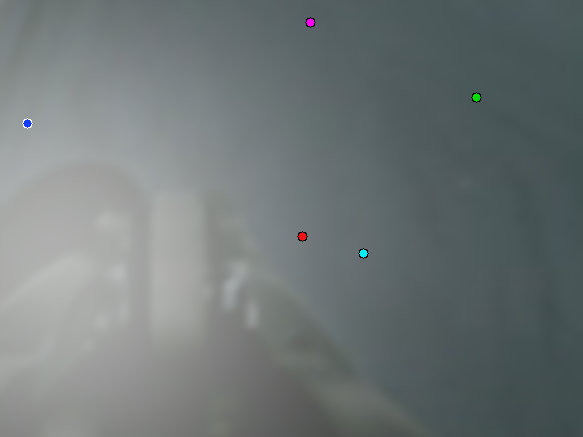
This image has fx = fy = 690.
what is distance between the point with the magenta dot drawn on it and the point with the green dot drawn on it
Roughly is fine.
9 centimetres
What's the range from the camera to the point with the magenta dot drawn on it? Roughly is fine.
29 centimetres
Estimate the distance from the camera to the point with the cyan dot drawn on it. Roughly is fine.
26 centimetres
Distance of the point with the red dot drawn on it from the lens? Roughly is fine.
25 centimetres
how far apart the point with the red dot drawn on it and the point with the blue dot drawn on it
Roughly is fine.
10 centimetres
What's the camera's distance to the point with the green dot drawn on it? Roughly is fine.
33 centimetres
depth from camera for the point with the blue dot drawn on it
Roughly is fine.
21 centimetres
